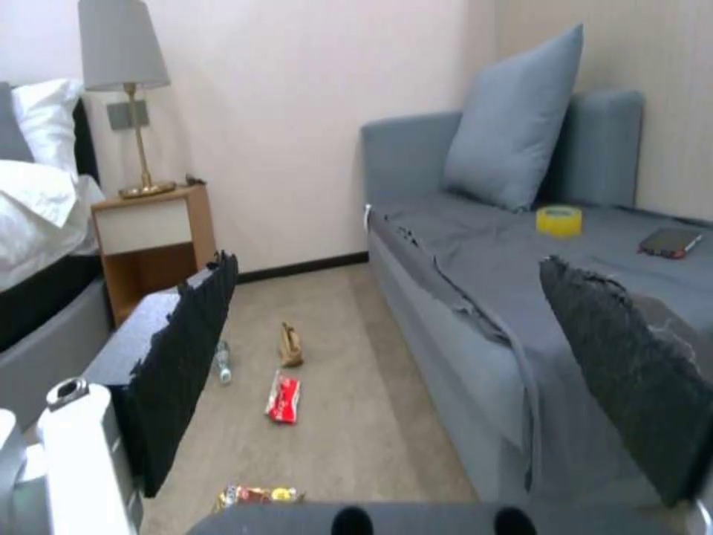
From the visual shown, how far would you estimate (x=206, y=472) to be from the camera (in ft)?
2.901

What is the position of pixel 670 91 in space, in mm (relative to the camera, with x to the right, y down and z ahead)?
(928, -394, 1066)

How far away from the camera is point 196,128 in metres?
1.817

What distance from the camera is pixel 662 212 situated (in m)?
1.109

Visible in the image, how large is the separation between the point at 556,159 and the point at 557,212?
1.201 feet

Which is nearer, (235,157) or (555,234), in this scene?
(555,234)

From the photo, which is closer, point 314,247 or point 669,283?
point 669,283

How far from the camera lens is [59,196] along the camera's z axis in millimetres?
1235

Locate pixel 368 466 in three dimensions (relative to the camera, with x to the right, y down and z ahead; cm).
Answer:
(2.7, 35.2, 85.6)

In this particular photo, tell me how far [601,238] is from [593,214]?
0.219 meters

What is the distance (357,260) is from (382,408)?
1106 mm

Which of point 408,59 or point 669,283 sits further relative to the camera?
point 408,59

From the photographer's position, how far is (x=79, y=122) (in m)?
1.689

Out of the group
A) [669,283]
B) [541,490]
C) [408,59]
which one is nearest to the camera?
[541,490]

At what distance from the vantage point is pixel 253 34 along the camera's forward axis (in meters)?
1.772

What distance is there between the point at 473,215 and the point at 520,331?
0.723m

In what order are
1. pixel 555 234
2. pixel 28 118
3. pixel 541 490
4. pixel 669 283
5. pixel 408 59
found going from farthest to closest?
pixel 408 59, pixel 28 118, pixel 555 234, pixel 669 283, pixel 541 490

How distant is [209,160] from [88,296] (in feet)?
2.376

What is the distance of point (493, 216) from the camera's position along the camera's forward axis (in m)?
1.225

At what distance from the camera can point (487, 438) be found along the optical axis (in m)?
0.671

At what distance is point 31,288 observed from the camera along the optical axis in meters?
1.188

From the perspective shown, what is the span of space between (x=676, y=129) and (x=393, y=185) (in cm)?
108.0

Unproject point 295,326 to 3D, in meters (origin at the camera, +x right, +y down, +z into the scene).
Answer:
(-0.257, 0.180, 1.496)
